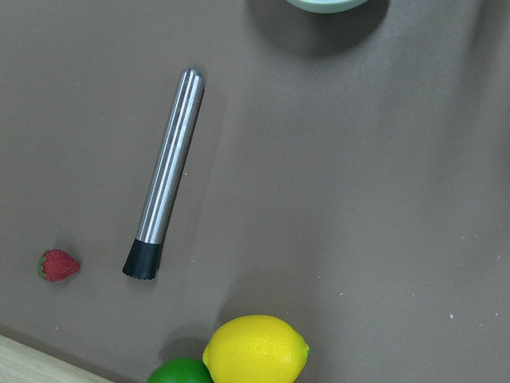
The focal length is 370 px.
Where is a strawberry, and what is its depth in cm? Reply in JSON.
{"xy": [57, 265], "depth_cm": 36.7}
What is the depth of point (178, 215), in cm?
37.2
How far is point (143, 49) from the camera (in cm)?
38.1
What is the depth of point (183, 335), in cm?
36.9
